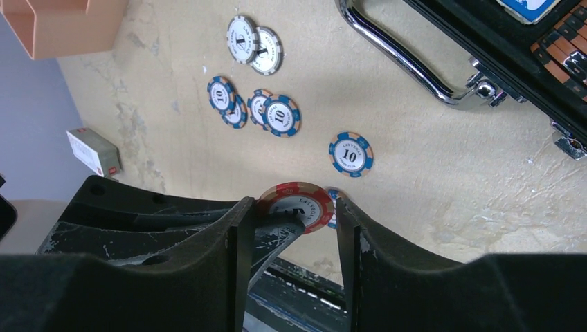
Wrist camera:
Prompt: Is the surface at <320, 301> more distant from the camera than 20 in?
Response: No.

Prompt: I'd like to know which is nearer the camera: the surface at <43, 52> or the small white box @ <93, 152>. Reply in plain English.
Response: Of the surface at <43, 52> and the small white box @ <93, 152>, the one in front from the camera's view is the surface at <43, 52>.

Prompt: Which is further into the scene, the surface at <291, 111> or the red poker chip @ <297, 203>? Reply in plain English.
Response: In this photo, of the surface at <291, 111> and the red poker chip @ <297, 203>, the more distant one is the surface at <291, 111>.

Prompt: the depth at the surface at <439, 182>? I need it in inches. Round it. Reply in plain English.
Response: In this image, the depth of the surface at <439, 182> is roughly 9 in.

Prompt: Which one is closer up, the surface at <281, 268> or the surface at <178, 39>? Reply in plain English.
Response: The surface at <281, 268> and the surface at <178, 39> differ in depth, and the closer of them is the surface at <178, 39>.

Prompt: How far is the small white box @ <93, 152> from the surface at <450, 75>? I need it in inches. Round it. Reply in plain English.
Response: The actual distance between the small white box @ <93, 152> and the surface at <450, 75> is close to 22 in.

